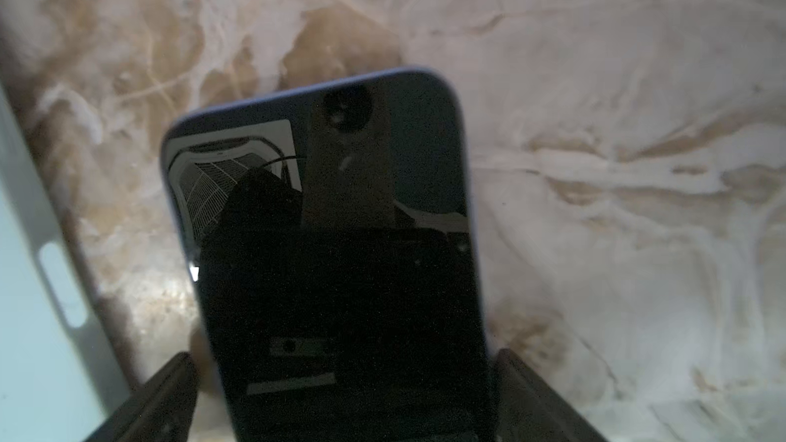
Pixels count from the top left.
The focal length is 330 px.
What's the sideways correction so the jaws line up with the phone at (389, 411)? Give it in cm.
Right: 1.2 cm

In the gripper's own coordinates, how far up or down is the phone from its approach axis? Give it in cm.
Down: 0.4 cm

